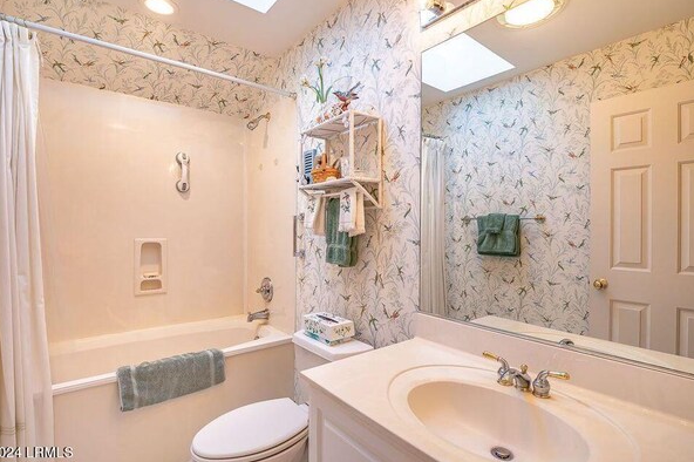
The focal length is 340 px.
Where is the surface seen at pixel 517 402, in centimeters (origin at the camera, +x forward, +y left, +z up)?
(92, -46, -46)

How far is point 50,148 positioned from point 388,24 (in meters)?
2.14

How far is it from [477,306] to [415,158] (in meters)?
0.64

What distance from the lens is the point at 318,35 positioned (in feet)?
6.52

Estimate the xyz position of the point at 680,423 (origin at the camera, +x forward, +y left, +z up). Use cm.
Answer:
(77, -76, -44)

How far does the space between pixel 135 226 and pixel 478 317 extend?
7.56 feet

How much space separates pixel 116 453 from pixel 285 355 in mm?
923

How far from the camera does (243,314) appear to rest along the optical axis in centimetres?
286

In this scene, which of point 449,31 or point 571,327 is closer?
point 571,327

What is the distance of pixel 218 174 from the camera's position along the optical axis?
274cm

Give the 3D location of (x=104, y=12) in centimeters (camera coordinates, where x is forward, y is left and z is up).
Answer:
(182, 130, 118)

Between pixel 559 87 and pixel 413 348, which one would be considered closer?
pixel 559 87

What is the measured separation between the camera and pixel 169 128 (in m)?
2.49

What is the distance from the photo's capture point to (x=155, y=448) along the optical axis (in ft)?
5.63

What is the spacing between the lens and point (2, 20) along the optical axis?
1.43 m

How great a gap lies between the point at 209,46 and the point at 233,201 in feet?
3.75

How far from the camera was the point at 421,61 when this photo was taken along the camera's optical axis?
4.61 ft

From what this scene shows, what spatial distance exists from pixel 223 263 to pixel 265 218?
0.54m

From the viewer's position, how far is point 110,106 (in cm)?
227

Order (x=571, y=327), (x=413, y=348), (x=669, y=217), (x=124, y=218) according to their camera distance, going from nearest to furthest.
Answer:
(x=669, y=217) → (x=571, y=327) → (x=413, y=348) → (x=124, y=218)

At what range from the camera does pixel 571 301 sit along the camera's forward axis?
1.01 meters

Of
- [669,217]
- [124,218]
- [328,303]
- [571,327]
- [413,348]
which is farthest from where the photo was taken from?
[124,218]

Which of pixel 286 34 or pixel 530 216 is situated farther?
pixel 286 34
